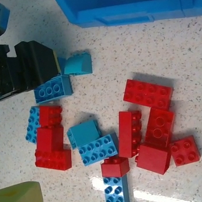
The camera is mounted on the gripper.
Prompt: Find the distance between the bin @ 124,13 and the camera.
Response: 28.6 cm from the camera.

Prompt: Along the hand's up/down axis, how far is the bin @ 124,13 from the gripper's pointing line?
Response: Moving 5.0 cm up aligns it.

